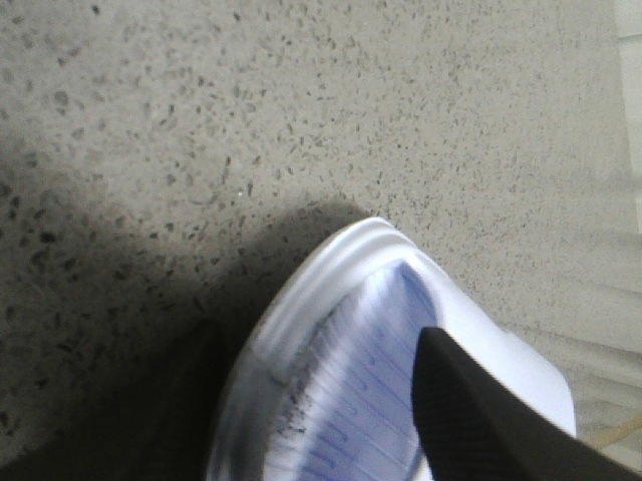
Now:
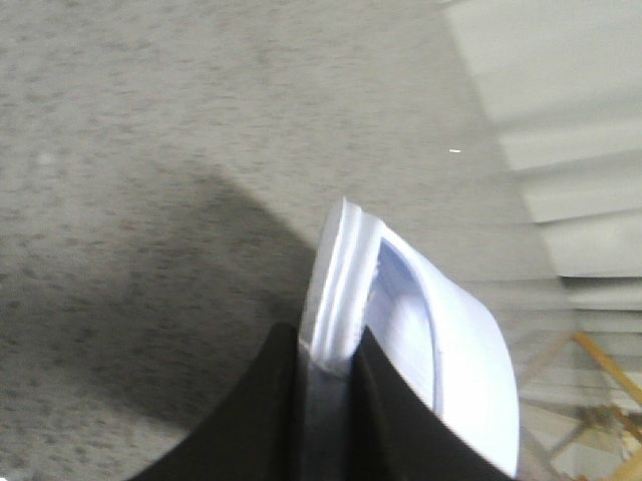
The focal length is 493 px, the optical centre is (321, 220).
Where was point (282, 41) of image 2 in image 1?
[474, 58]
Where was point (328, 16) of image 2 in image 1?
[521, 36]
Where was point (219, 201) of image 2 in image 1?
hidden
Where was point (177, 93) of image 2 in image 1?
[369, 104]
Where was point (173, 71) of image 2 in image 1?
[371, 78]
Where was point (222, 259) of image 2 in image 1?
hidden
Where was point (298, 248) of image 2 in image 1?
hidden
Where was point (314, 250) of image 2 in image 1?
hidden
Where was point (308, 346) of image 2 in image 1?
moved
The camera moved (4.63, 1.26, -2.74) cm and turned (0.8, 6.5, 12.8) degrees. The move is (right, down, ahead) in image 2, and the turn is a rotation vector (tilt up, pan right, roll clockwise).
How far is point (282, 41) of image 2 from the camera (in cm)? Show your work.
In image 1: (474, 58)
Lens distortion: small
Without the rotation = (474, 58) rotated by (-0.8, -6.5, -12.8) degrees = (377, 46)
Parallax in x = 377 - 282 = 95 px
Pixels from centre = 377 - 321 = 56 px
Depth = (focal length × move right - pixels from centre × move ahead) / parallax = (493 × 4.63 - 56 × (-2.74)) / 95 = (2282.59 - (-153.44)) / 95 = 2436.03 / 95 = 25.6 cm
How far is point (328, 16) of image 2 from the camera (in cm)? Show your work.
In image 1: (521, 36)
Lens distortion: small
Without the rotation = (521, 36) rotated by (-0.8, -6.5, -12.8) degrees = (416, 18)
Parallax in x = 416 - 328 = 88 px
Pixels from centre = 416 - 321 = 95 px
Depth = (focal length × move right - pixels from centre × move ahead) / parallax = (493 × 4.63 - 95 × (-2.74)) / 88 = (2282.59 - (-260.3)) / 88 = 2542.89 / 88 = 28.9 cm
